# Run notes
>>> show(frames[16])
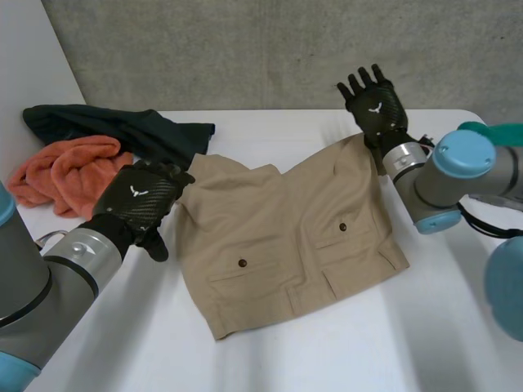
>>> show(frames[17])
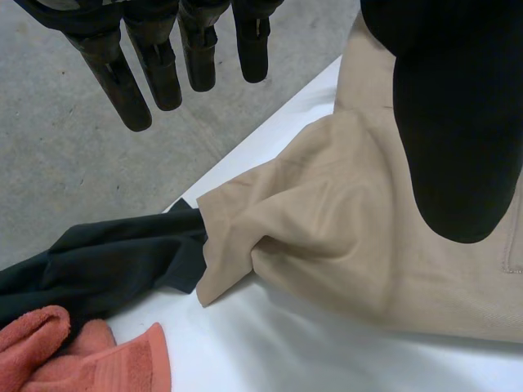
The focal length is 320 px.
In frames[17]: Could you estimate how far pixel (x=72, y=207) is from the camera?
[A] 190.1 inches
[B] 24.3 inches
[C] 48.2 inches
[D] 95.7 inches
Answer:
[B]
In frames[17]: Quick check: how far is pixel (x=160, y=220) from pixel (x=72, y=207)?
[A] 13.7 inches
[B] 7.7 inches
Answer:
[A]
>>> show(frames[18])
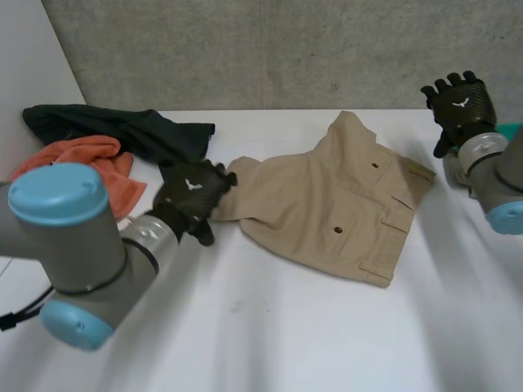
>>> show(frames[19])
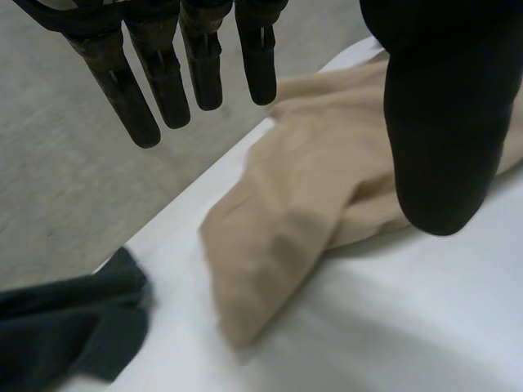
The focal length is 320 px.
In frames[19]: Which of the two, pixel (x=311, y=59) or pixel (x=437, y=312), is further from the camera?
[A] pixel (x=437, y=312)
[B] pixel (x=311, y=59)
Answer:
[B]
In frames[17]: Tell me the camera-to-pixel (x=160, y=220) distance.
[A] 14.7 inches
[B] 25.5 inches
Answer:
[A]
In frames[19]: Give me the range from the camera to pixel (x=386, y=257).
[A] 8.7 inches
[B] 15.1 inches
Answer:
[A]
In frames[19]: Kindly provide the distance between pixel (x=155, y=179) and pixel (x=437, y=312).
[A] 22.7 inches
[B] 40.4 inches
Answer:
[A]
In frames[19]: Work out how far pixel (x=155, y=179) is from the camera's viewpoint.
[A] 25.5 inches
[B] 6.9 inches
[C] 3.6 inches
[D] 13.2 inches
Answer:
[A]
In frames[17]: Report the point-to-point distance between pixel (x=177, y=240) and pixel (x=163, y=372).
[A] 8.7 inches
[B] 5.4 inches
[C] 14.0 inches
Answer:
[B]
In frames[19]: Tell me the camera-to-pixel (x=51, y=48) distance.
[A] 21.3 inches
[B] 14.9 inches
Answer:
[A]
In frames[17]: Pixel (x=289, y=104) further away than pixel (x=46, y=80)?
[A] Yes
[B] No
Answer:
[A]
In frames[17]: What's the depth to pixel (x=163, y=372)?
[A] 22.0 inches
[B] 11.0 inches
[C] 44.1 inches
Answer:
[B]
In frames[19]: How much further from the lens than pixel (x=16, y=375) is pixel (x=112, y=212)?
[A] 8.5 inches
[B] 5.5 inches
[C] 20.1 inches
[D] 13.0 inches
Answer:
[D]
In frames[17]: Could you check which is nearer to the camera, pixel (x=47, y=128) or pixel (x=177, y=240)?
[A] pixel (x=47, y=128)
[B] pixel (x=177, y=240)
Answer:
[B]
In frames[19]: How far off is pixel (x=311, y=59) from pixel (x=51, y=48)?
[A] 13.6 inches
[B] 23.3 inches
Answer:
[B]
